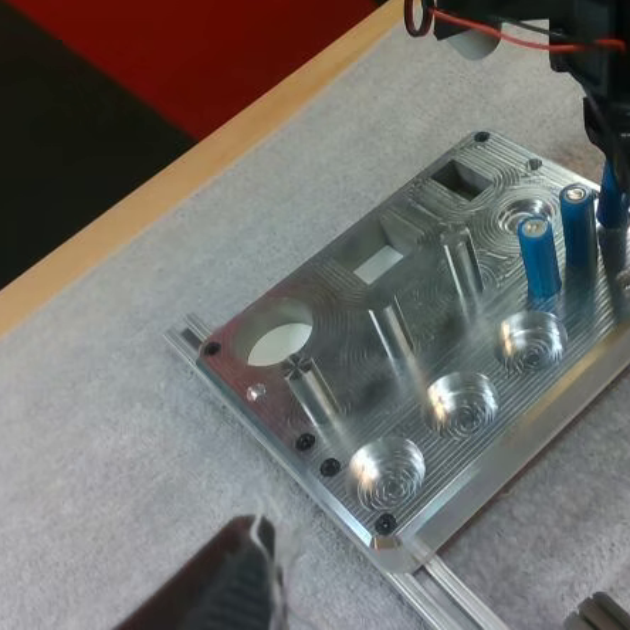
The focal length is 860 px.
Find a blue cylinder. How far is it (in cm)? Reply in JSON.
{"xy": [534, 231], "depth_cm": 43.1}
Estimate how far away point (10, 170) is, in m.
0.91
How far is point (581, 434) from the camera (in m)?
0.47
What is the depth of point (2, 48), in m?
0.85
